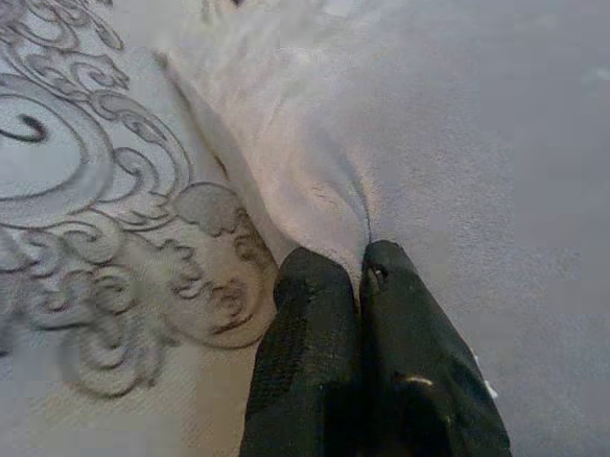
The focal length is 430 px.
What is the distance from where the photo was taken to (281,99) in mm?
148

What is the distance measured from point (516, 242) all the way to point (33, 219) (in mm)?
117

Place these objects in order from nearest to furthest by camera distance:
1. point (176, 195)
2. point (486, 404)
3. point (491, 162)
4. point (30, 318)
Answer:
point (486, 404) < point (30, 318) < point (491, 162) < point (176, 195)

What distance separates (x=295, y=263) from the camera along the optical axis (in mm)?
84

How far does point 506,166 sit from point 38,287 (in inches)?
4.81

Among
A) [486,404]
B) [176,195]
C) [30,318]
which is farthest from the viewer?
[176,195]

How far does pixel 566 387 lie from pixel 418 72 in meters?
0.10

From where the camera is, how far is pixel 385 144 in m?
0.12

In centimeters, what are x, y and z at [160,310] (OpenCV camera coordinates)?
(-3.7, 2.1, 11.0)

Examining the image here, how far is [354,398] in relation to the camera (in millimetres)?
62

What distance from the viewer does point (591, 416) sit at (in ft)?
0.27

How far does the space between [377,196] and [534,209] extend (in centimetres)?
4.2

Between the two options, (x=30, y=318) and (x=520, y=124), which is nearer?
(x=30, y=318)

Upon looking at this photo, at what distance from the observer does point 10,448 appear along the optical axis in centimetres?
8.3

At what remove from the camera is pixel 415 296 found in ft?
0.23

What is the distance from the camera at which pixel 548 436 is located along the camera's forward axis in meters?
0.08

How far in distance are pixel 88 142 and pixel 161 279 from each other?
0.06m

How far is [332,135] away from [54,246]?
7.7cm

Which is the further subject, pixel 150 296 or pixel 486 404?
pixel 150 296

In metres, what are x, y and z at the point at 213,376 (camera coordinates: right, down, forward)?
(-0.023, 0.037, 0.107)

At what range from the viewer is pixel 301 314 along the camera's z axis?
68 millimetres

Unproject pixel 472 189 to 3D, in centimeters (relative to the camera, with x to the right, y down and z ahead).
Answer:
(4.5, -1.0, 11.3)

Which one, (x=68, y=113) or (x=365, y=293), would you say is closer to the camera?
(x=365, y=293)
